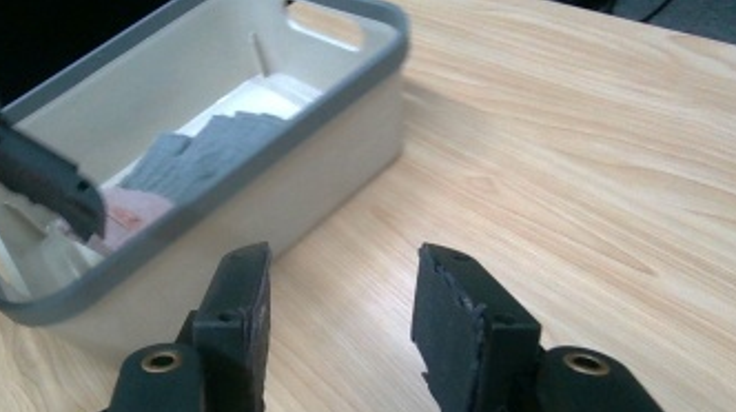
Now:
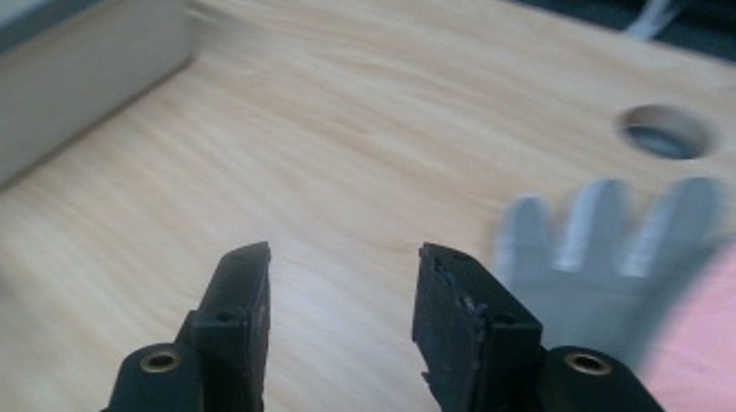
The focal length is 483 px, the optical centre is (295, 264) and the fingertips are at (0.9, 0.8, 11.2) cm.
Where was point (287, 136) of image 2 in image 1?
[539, 270]
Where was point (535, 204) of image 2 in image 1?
out of view
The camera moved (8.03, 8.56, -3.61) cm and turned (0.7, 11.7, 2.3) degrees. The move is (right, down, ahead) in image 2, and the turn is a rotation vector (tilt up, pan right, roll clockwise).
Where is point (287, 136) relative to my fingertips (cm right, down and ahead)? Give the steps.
In image 1: (539, 270)
Lens distortion: small
With the camera's turn undone = (539, 270) rotated by (-0.7, -11.7, -2.3) degrees = (426, 268)
Disparity in x = 426 − 287 = 139 px
Pixels from centre = 426 − 295 = 131 px
Depth = (focal length × move right − pixels from centre × move ahead) / disparity = (483 × 8.03 − 131 × (-3.61)) / 139 = (3878.49 − (-472.91)) / 139 = 4351.4 / 139 = 31.3 cm
Right of the camera = (x − centre x) × depth / focal length = (287 − 295) × 31.3 / 483 = -0.5 cm
Down from the camera = (y − centre y) × depth / focal length = (136 − 264) × 31.3 / 483 = -8.3 cm
Offset = (right, down, depth) − fingertips = (-0.5, -8.3, 31.3) − (0.9, 0.8, 11.2) = (-1.4, -9.1, 20.1) cm
Between the fingers? no
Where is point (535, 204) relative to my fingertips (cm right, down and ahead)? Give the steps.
In image 1: out of view, so can't triangulate
Depth ≈ 23.3 cm
Right of the camera = (x − centre x) × depth / focal length = (535 − 295) × 23.3 / 483 = 11.6 cm
Down from the camera = (y − centre y) × depth / focal length = (204 − 264) × 23.3 / 483 = -2.9 cm
Offset = (right, down, depth) − fingertips = (11.6, -2.9, 23.3) − (0.9, 0.8, 11.2) = (10.7, -3.7, 12.1) cm
Between the fingers? no
